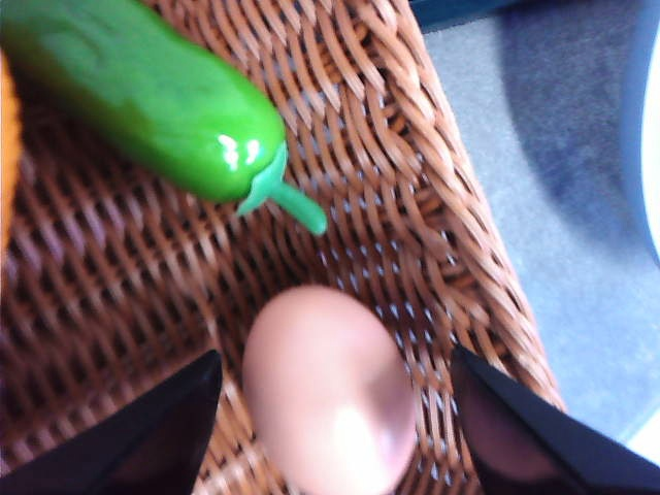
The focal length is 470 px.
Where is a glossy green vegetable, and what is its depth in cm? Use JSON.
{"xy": [145, 93], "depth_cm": 10.1}
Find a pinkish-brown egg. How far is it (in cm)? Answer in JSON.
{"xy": [330, 393], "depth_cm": 11.5}
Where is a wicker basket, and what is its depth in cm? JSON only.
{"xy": [432, 206], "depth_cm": 11.8}
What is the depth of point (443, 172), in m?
0.11
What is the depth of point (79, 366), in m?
0.12
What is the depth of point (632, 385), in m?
0.24
